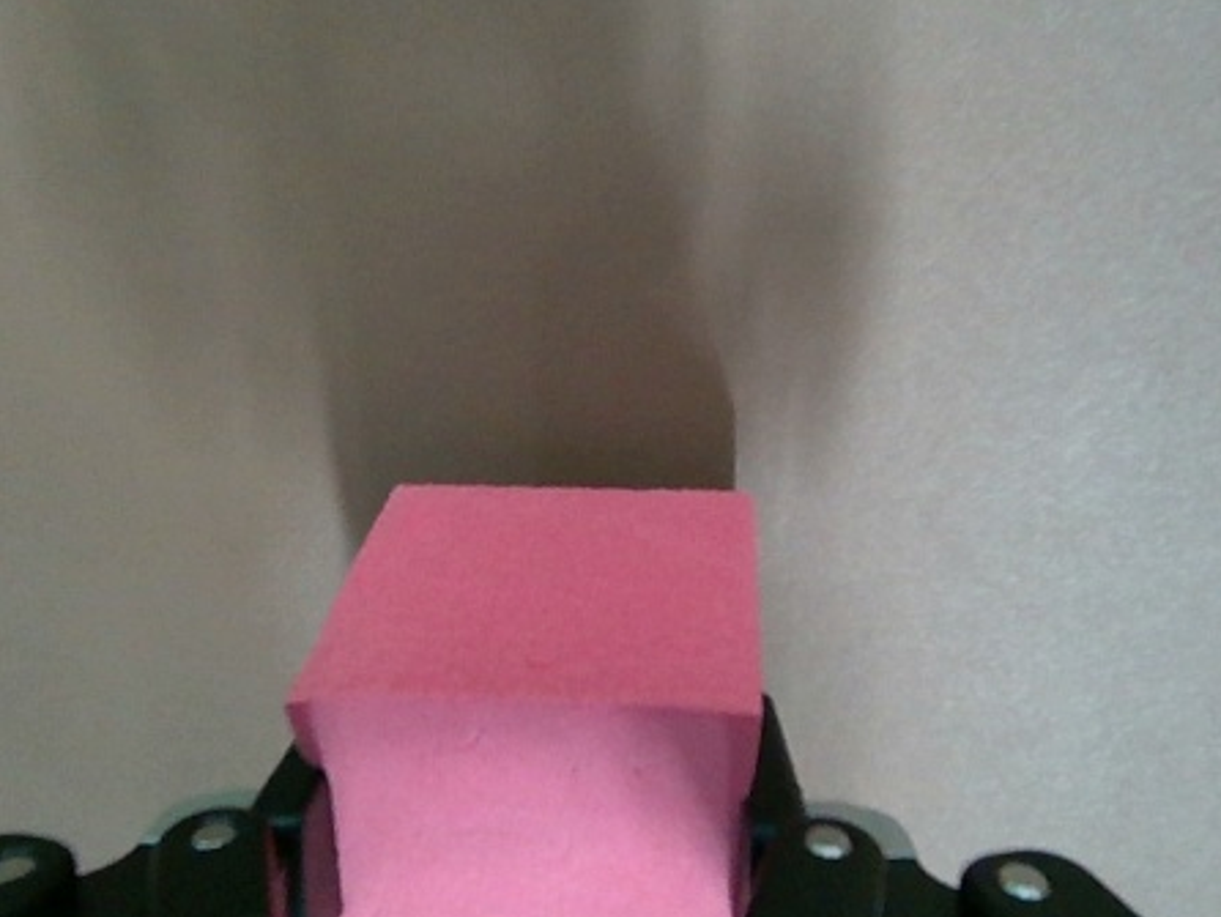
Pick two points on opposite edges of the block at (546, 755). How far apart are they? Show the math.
True size ≈ 5.3 cm
Opposite edges: (307, 755), (754, 755)
Size in pixels = 754 - 307 = 447 px
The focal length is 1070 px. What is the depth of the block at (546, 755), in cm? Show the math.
Depth = focal length * true size / size in pixels = 1070 * 5.3 / 447 = 12.7 cm
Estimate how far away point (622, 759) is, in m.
0.124
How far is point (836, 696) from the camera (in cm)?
19.7
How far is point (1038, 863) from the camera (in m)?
0.108
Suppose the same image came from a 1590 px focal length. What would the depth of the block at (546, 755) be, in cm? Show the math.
Depth = focal length * true size / size in pixels = 1590 * 5.3 / 447 = 18.9 cm
